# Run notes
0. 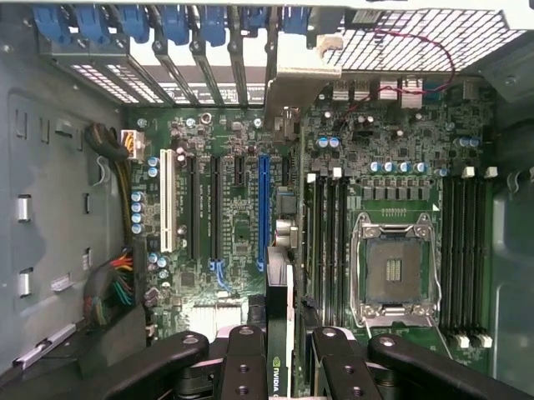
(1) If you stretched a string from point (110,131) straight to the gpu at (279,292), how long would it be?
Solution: 21.0 cm.
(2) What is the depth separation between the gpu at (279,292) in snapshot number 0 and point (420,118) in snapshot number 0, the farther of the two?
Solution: 15.1 cm.
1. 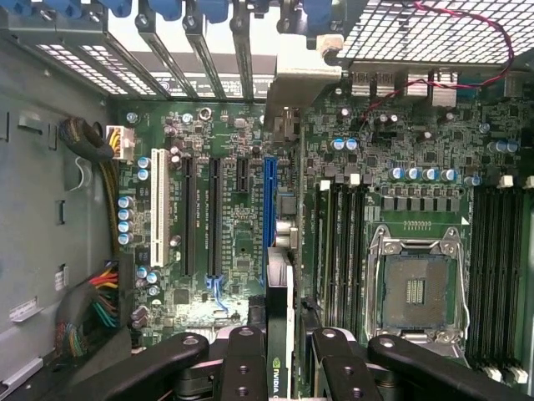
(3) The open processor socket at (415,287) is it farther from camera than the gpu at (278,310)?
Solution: Yes.
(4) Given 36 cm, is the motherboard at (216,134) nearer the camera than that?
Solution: Yes.
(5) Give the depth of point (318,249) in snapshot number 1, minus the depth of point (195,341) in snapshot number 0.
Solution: 15.6 cm.
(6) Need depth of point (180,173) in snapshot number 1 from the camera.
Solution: 25.0 cm.
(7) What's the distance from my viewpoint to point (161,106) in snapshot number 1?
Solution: 24.9 cm.
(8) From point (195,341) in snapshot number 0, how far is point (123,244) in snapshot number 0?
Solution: 21.3 cm.
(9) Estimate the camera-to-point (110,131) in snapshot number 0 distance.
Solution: 26.5 cm.
